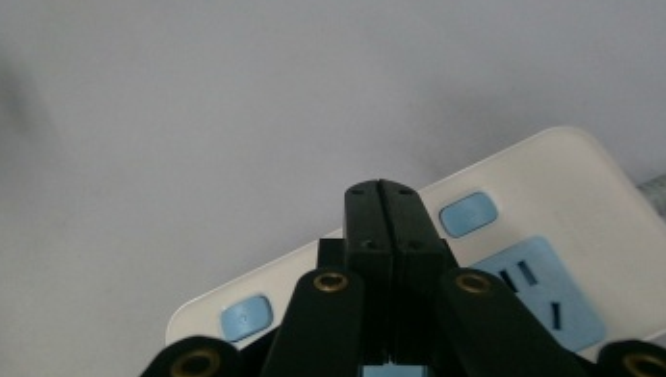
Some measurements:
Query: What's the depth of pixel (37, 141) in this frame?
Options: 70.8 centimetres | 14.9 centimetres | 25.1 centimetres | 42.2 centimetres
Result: 25.1 centimetres
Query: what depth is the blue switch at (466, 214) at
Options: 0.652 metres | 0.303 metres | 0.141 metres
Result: 0.141 metres
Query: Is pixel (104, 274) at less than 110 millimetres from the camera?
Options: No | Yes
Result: No
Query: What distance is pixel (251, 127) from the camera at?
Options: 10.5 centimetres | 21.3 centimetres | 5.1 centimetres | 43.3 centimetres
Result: 21.3 centimetres
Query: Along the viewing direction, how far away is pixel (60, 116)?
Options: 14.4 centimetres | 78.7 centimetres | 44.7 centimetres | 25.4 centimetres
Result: 25.4 centimetres
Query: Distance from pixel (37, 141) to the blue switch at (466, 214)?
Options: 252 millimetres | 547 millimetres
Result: 252 millimetres
